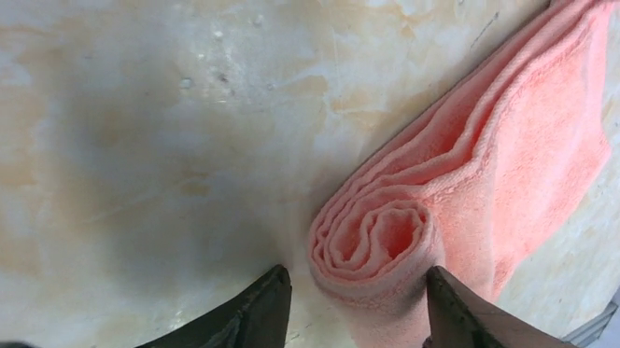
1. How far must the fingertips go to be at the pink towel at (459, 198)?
2.0 inches
